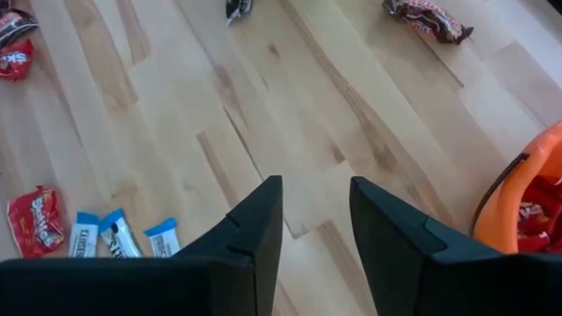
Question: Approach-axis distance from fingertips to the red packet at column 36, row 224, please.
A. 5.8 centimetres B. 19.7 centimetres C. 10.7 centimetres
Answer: B. 19.7 centimetres

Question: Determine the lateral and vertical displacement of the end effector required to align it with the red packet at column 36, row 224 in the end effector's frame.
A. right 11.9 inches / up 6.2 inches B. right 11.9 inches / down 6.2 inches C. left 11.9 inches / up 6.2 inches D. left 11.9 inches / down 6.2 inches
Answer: D. left 11.9 inches / down 6.2 inches

